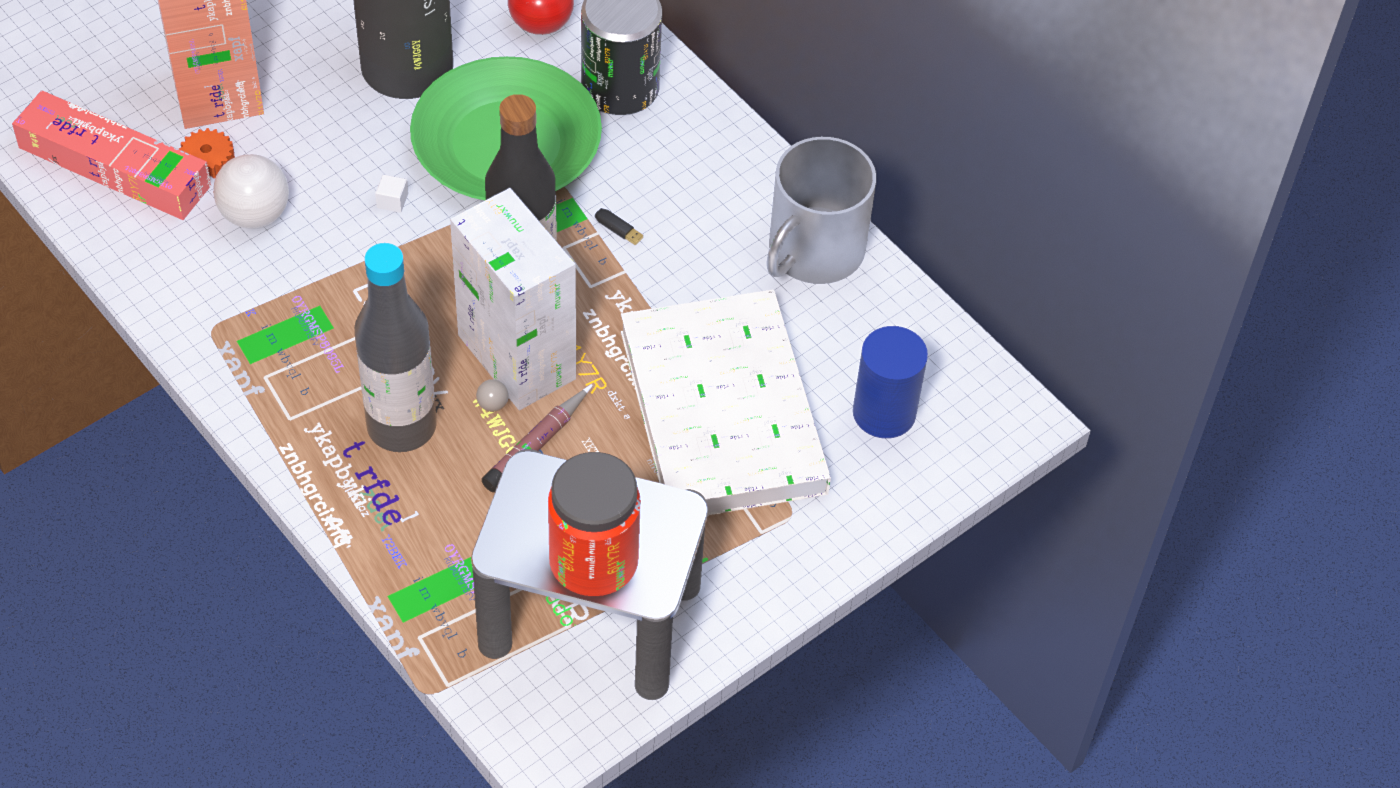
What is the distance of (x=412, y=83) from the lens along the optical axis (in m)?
2.352

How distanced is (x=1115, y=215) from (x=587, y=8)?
513mm

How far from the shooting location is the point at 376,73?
2.350 metres

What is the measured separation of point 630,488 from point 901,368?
34.6 centimetres

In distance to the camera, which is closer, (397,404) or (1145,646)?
(397,404)

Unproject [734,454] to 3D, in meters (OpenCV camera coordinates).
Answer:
(0.029, 0.051, 2.121)

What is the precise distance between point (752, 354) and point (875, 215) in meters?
0.480

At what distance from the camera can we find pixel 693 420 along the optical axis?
213.9 centimetres

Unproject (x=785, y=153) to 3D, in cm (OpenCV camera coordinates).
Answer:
(7.5, -21.2, 221.8)

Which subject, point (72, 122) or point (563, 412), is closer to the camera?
point (563, 412)

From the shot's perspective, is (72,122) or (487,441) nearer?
(487,441)

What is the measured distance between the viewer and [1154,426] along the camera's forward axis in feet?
7.843

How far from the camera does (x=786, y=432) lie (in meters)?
2.136

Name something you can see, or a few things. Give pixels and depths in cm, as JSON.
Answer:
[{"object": "plate", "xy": [472, 126], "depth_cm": 234.6}, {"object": "box", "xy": [112, 154], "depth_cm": 227.0}]

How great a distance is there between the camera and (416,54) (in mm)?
2321

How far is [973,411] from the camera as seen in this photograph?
7.182 feet

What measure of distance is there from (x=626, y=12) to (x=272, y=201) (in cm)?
36.4

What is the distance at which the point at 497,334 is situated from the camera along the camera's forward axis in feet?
6.953
